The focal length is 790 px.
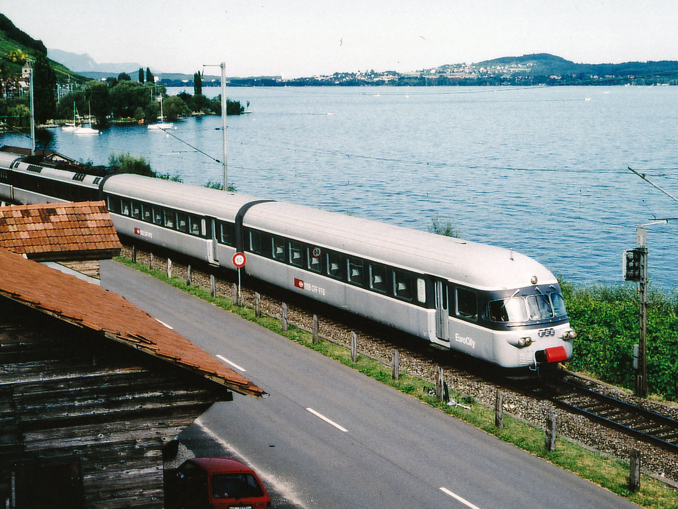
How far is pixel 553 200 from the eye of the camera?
77.6 m

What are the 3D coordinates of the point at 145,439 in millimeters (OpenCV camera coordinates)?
(-2455, 2343, 10005)

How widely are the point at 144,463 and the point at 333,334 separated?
16468 mm

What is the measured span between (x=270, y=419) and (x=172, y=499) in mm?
5611

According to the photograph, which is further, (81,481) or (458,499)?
(458,499)

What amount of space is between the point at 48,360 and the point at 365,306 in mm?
15632

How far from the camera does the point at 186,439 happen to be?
57.1 ft

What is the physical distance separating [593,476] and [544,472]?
937mm

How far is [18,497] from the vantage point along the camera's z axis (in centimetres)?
947

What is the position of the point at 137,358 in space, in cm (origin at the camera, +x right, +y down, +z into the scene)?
(-255, 132, 997)

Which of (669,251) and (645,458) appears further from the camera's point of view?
(669,251)

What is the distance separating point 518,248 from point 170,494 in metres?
46.8

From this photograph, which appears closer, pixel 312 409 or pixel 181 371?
pixel 181 371

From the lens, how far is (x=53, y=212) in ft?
64.1

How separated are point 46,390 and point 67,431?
571 millimetres

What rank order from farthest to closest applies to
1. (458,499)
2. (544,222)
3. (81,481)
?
1. (544,222)
2. (458,499)
3. (81,481)

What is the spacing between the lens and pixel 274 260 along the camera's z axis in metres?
29.3

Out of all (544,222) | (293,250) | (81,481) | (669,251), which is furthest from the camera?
(544,222)

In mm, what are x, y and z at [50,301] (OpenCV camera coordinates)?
(-3642, 595, 9965)

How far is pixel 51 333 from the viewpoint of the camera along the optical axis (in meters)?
9.62

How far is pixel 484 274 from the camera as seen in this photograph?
66.2 feet

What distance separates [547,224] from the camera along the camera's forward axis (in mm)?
66408

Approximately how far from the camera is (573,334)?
20.3 metres
